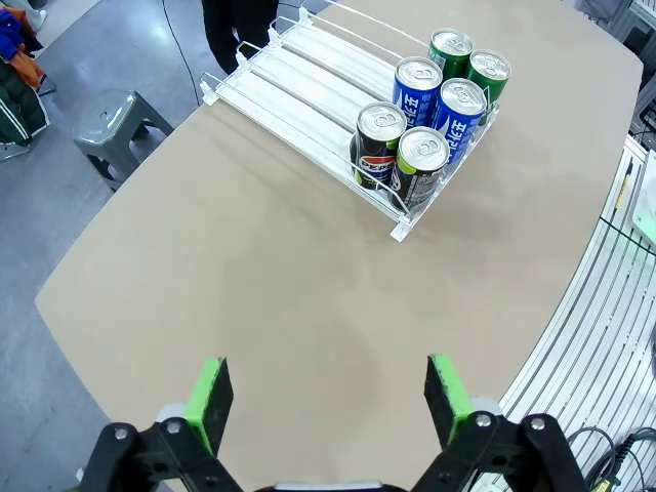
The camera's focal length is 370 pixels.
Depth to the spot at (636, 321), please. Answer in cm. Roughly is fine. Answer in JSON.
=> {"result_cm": 52}
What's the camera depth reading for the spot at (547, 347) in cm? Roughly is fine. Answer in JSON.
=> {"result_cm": 53}
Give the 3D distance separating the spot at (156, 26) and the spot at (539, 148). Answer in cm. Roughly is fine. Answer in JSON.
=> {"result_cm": 239}
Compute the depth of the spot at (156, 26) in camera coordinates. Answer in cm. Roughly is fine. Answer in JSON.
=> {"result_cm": 189}
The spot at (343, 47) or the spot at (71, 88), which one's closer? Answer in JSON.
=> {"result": "spot at (343, 47)"}
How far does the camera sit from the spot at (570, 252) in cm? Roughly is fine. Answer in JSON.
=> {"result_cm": 44}
